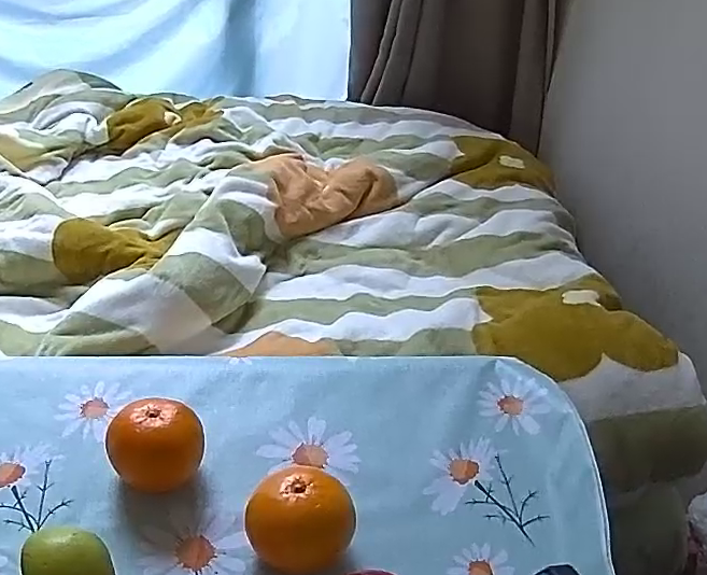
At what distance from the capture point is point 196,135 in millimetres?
1144

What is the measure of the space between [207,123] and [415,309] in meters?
0.598

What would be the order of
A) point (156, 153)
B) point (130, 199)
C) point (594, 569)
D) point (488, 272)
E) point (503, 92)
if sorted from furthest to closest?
point (503, 92)
point (156, 153)
point (130, 199)
point (488, 272)
point (594, 569)

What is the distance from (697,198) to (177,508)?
34.63 inches

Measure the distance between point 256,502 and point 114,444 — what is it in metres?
0.091

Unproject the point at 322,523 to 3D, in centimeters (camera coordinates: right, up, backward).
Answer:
(-1.4, -11.7, -31.5)

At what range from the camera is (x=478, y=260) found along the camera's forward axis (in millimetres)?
915

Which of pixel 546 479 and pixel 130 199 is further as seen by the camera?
pixel 130 199

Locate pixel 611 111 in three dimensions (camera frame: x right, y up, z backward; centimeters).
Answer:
(48.7, 33.5, -114.2)

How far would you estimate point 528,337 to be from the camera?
683 millimetres

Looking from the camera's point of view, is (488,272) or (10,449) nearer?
(10,449)

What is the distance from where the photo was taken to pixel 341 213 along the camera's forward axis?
991 mm

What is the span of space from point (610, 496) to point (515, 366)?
23.2 cm

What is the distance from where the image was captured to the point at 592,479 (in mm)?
374

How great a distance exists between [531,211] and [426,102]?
23.98 inches

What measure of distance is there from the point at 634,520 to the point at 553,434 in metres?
0.315

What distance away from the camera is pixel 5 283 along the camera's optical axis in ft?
2.569

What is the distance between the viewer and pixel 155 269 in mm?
715

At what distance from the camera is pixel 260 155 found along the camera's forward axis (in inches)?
42.99

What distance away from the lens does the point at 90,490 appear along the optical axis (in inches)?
14.08

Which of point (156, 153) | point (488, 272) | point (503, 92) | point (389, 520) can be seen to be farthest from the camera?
point (503, 92)

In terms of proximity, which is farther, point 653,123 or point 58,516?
point 653,123

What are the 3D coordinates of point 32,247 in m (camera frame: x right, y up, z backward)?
(-0.415, 0.063, -0.796)
